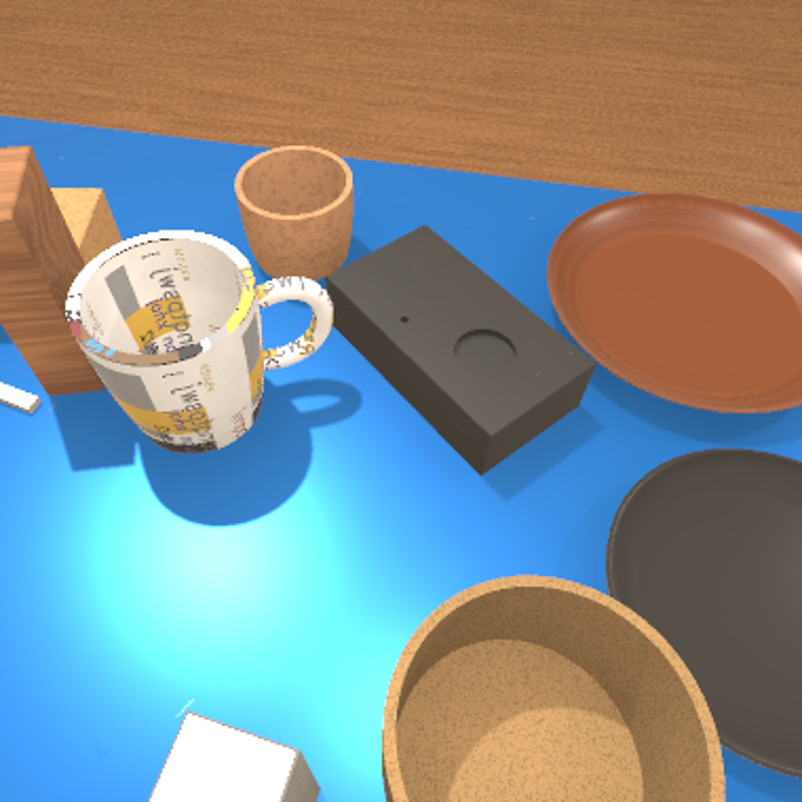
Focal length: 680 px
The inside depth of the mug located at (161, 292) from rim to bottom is 0.073 m.
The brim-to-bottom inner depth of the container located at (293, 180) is 0.042 m.
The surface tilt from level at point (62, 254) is 90 degrees.
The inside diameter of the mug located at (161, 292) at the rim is 0.067 m.
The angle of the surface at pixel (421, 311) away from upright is 90 degrees.
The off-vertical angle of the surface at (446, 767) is 90 degrees.
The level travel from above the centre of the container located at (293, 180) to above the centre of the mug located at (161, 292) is 0.120 m.
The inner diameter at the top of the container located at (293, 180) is 0.057 m.
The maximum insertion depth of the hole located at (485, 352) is 0.004 m.
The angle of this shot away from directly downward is 36 degrees.
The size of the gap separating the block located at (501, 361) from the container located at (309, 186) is 0.025 m.
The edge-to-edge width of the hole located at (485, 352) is 0.029 m.
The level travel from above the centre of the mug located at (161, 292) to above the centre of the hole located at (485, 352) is 0.140 m.
